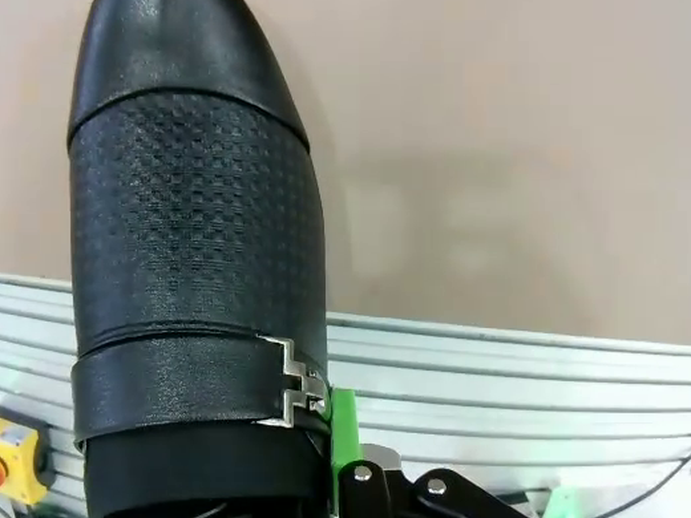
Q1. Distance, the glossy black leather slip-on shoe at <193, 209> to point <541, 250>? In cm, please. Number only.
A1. 18.3

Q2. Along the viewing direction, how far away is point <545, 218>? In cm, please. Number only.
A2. 23.1

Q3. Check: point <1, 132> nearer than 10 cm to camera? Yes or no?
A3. No.

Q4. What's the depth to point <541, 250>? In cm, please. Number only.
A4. 23.4

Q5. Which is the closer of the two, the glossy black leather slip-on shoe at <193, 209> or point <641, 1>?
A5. glossy black leather slip-on shoe at <193, 209>

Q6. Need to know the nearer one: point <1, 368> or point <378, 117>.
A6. point <378, 117>

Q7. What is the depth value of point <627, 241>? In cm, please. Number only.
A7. 23.2

